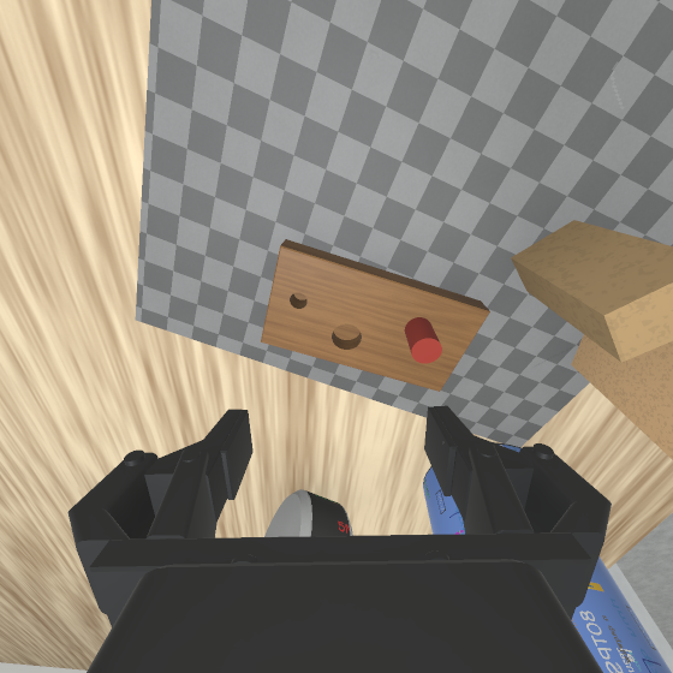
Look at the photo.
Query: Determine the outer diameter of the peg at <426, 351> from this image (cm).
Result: 1 cm
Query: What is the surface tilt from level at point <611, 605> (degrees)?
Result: 90°
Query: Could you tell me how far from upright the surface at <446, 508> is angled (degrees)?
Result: 0°
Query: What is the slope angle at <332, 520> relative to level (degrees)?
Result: 73°
